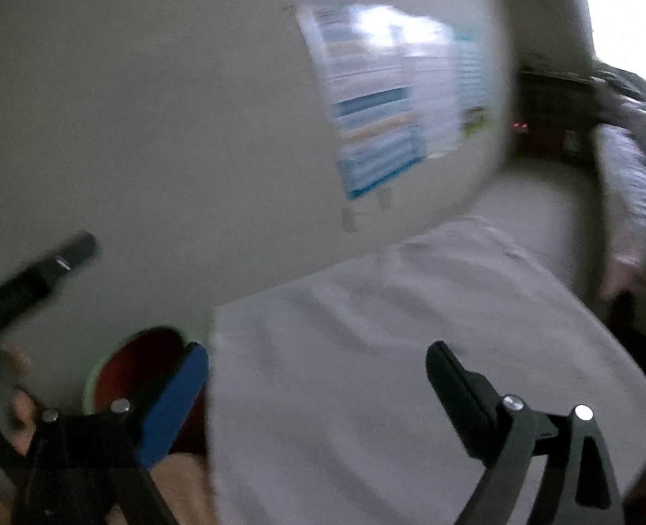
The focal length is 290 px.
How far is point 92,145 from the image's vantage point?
353mm

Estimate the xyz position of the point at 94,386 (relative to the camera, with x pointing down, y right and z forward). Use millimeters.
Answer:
(210, -387, 334)

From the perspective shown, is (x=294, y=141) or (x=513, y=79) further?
(x=513, y=79)

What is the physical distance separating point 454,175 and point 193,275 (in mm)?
1136

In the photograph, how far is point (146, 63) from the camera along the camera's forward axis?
353 mm

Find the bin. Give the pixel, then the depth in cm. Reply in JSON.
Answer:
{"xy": [143, 350], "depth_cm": 43.5}

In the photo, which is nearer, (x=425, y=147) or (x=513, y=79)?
(x=425, y=147)

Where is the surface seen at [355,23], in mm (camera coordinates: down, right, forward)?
(-667, 95, 584)

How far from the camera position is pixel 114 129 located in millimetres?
371

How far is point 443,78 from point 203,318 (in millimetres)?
1203

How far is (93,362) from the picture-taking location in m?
0.46

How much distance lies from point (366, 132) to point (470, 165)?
2.639 ft

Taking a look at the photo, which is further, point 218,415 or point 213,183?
point 213,183

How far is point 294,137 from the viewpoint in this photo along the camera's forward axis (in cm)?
62.2

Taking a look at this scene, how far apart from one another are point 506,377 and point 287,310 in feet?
1.07

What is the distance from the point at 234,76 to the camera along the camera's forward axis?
0.48 meters

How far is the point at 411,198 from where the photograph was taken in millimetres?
999

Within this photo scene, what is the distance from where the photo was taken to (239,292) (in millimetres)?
675
